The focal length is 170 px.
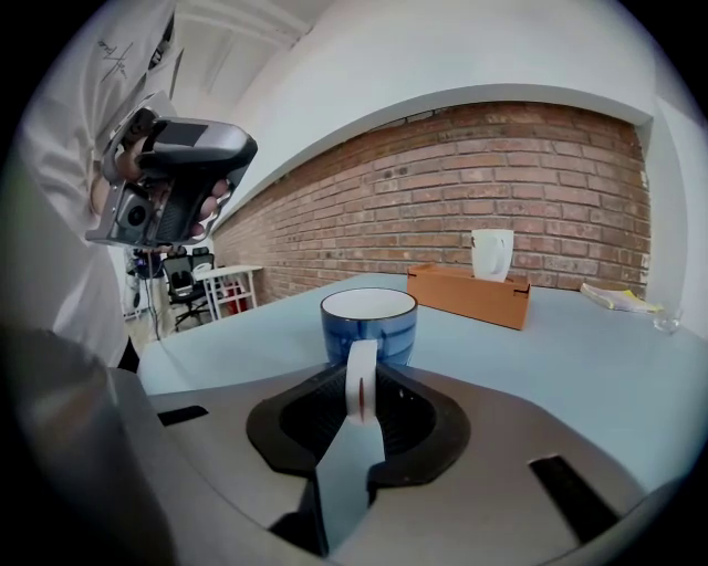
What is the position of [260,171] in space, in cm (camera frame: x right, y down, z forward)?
(-72.3, -81.1, 100.3)

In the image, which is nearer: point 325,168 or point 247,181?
point 325,168

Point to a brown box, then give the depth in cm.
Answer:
(468, 293), 26.6 cm

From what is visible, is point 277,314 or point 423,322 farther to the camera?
point 277,314

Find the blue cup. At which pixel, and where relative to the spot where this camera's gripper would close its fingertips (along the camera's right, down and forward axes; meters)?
(368, 322), offset (0.014, -0.025, 0.004)

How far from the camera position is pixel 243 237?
1.727 m

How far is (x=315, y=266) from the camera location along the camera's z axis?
1.015 meters

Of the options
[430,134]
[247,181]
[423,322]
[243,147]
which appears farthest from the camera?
[247,181]

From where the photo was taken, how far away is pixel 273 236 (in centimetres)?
127.6

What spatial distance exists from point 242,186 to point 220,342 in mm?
1633

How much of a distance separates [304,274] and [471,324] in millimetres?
1025

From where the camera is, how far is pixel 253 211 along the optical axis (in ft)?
4.772

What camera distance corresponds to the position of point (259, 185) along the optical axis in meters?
1.093

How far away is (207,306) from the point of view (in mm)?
2432

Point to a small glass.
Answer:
(666,322)

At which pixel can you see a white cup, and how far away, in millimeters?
(491, 255), 233 millimeters

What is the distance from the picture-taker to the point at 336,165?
0.776m

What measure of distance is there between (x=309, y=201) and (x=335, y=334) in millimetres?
1024

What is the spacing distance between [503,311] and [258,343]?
39.7cm

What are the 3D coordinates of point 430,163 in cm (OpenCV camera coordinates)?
(27.5, -44.9, 52.7)

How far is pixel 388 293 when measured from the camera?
14.7cm
